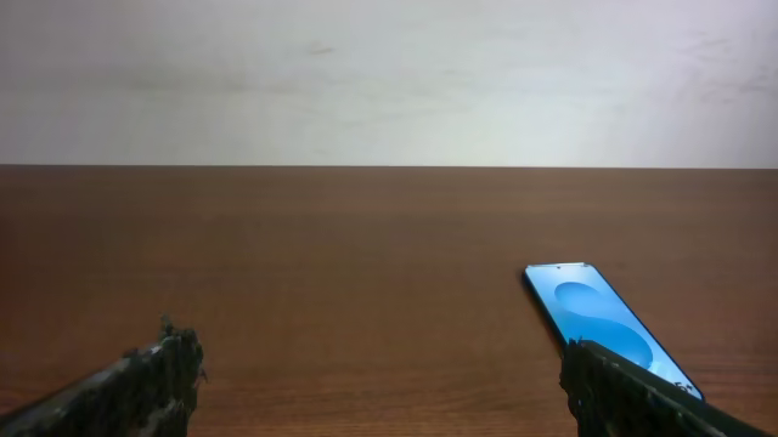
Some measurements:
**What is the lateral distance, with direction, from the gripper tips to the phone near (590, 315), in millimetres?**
173 mm right, more or less.

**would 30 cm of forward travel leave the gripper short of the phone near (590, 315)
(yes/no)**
No

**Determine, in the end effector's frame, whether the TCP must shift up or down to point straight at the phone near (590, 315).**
It's down in the gripper's frame.

